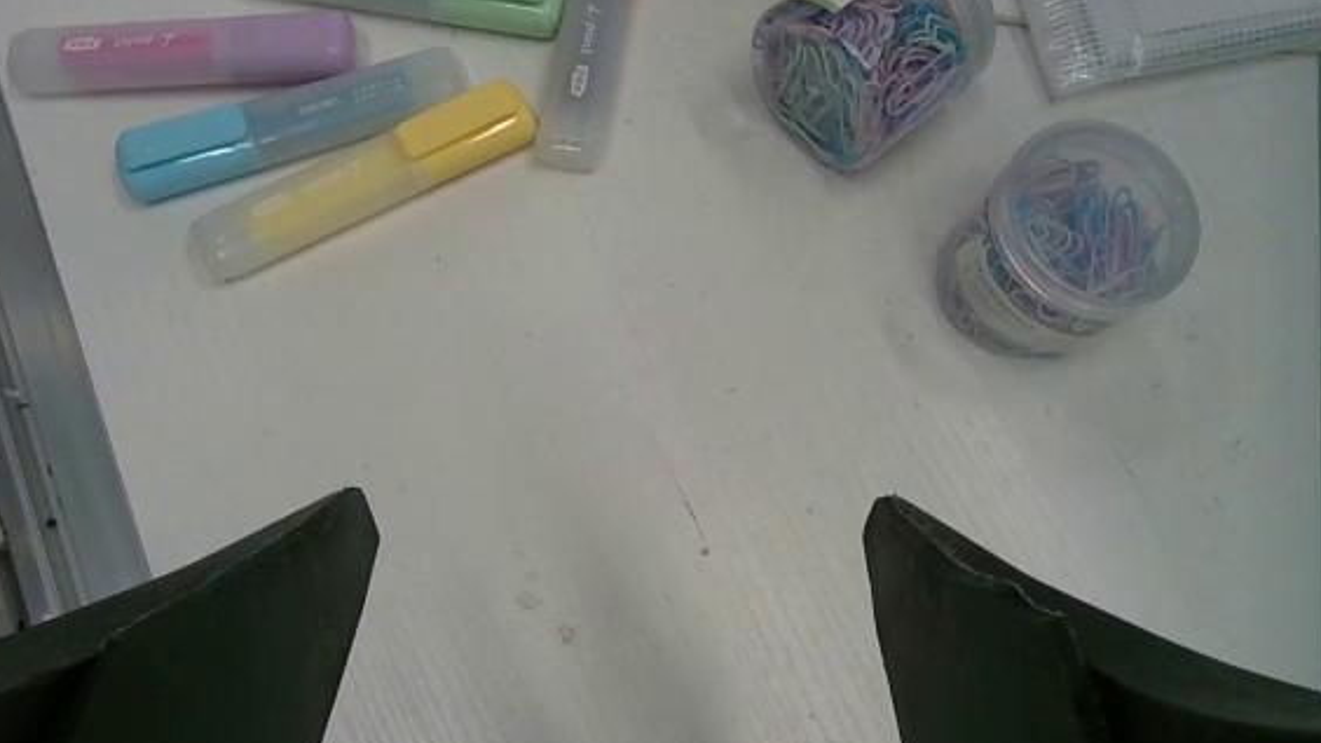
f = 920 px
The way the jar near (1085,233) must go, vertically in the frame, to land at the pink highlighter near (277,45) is up.
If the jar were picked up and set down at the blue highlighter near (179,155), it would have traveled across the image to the left.
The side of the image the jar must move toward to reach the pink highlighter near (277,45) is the left.
